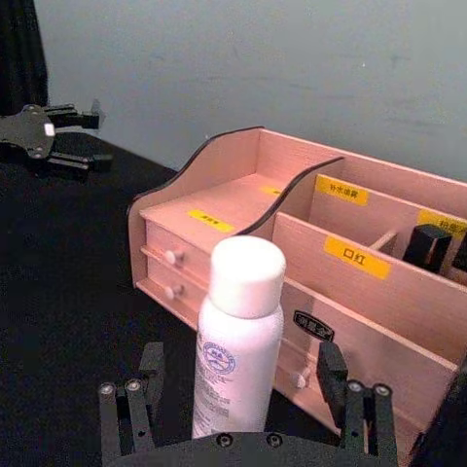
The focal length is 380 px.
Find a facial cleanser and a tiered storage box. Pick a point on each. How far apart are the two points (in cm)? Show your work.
Facial cleanser: pixel (235, 341), depth ≈ 18.0 cm
Tiered storage box: pixel (235, 209), depth ≈ 37.1 cm
Gap in the image plane ≈ 7.4 cm
Depth gap = 37.1 - 18.0 = 19.1 cm
Distance = sqrt(gap in the image plane^2 + depth gap^2) = sqrt(7.4^2 + 19.1^2) = 20.5 cm
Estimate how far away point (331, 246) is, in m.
0.292
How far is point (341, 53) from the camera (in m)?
0.435
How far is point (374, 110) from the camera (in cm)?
43.2
